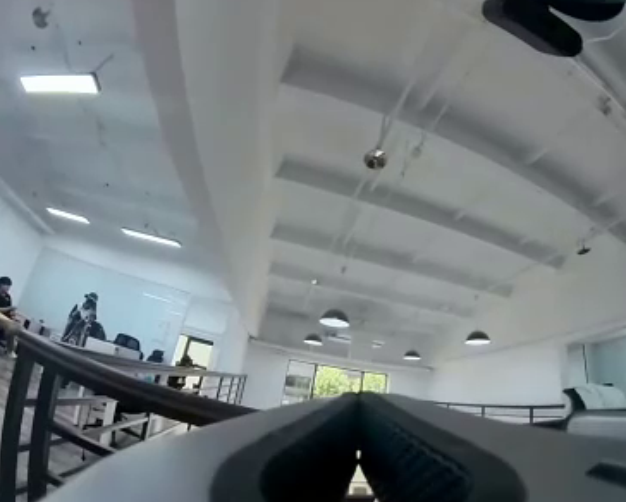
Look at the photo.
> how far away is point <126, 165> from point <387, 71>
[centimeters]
418.2
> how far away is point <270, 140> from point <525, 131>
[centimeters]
277.2
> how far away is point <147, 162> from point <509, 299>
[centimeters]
754.4
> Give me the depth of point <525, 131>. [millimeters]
2026
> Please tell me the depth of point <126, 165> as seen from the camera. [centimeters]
387.2
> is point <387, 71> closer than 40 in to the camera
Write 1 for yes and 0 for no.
0
